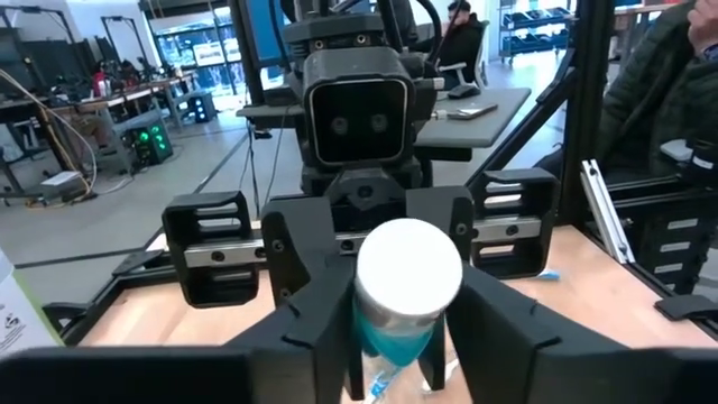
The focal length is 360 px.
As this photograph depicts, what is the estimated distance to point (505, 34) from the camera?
4.472 meters

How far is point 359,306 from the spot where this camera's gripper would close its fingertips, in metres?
0.028

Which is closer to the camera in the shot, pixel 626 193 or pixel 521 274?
pixel 521 274

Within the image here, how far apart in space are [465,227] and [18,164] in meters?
5.155

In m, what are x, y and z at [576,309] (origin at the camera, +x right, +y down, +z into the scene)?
(0.245, 0.118, 0.413)

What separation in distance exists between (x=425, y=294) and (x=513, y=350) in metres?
0.019

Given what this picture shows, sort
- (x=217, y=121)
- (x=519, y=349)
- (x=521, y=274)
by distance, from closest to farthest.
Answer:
(x=519, y=349), (x=521, y=274), (x=217, y=121)

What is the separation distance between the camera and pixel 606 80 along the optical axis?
48.3cm

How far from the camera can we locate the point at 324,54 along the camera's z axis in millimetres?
173

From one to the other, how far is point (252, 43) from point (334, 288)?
997mm

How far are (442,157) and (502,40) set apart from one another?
4.394m

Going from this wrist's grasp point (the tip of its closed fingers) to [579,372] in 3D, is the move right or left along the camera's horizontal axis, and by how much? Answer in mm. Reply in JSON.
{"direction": "right", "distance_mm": 19}

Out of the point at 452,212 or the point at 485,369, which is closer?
the point at 485,369

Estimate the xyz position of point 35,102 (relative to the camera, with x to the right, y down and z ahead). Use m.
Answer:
(-3.109, -0.981, 3.425)

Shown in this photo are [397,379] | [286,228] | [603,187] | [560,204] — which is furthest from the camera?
[560,204]

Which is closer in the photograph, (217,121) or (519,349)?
(519,349)

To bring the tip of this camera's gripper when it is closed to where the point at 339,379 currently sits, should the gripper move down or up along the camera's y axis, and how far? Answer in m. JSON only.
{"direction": "down", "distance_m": 0.021}

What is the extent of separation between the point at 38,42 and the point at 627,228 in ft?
16.671

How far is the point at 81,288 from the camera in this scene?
214.2 cm

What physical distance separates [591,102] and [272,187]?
9.560 ft

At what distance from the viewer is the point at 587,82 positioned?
0.479m

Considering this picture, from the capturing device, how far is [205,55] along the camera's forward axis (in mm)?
4705

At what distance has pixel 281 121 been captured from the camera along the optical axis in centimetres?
105.6

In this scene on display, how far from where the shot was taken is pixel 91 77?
3.956m

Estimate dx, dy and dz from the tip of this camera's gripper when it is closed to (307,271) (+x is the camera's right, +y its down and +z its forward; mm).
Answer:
(-30, 5, 24)

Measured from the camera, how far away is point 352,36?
0.206 meters

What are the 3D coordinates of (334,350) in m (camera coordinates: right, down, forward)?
(-0.006, 0.031, 0.077)
